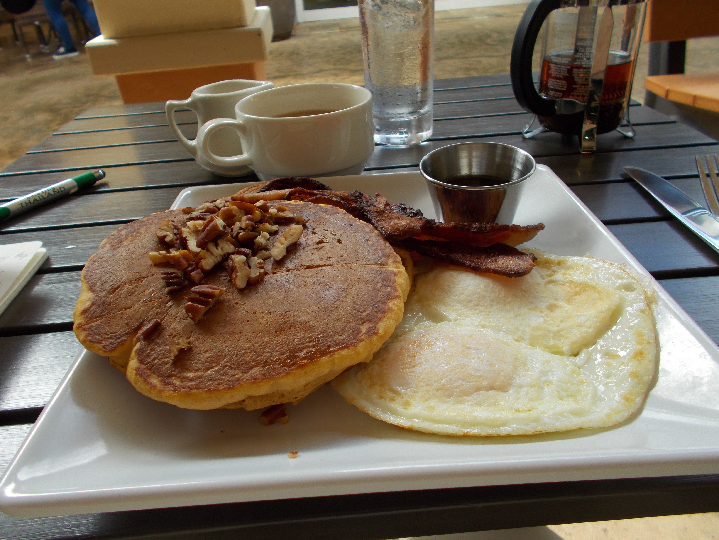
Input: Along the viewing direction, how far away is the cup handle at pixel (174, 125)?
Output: About 44.7 cm from the camera.
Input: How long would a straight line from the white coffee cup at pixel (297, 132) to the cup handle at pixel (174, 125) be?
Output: About 13.0 cm apart.
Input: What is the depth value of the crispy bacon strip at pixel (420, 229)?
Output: Approximately 30.1 cm.
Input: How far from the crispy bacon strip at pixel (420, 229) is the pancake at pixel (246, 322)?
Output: About 10.6 cm.
